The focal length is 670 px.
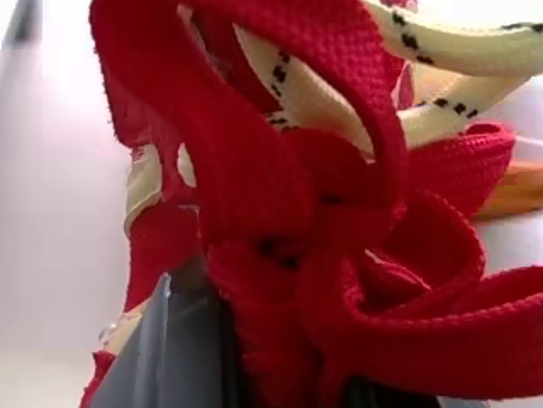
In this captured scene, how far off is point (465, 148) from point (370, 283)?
2.4cm

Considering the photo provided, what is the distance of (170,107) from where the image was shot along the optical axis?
0.069m

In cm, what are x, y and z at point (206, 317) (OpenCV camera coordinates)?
(-0.7, 1.2, 6.9)

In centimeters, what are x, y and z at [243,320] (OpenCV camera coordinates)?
(-0.3, 1.2, 6.9)

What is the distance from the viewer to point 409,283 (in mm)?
71

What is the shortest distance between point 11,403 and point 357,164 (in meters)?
0.204

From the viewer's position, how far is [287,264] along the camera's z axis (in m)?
0.072

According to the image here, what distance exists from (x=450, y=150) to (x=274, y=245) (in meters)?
0.026

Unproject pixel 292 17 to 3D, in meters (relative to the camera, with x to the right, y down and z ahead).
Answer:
(0.002, -0.017, 0.062)

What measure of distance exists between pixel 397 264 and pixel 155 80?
3.3cm

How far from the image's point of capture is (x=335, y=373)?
0.066 meters

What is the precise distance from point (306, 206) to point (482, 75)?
0.027 m

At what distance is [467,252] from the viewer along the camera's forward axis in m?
0.076

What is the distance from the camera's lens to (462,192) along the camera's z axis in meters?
0.084

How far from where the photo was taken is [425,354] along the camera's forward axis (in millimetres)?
62

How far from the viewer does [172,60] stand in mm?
69

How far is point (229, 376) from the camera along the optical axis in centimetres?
6.3

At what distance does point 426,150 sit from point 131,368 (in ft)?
0.138
